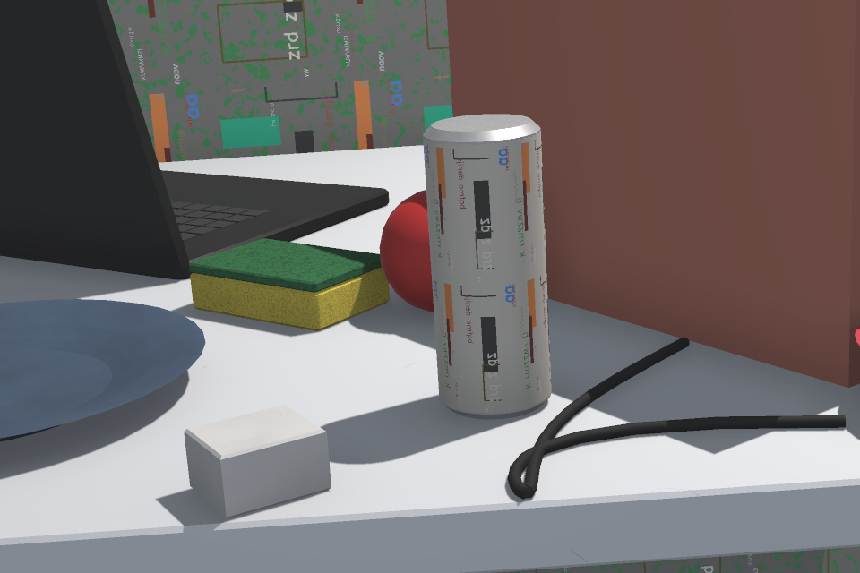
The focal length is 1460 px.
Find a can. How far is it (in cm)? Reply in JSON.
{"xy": [488, 264], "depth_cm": 64.9}
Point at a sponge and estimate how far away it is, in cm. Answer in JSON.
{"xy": [289, 283], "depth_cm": 82.1}
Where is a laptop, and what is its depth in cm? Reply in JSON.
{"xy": [108, 166], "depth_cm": 92.5}
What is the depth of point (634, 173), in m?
0.77
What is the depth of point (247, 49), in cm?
133.2
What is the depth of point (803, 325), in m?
0.70
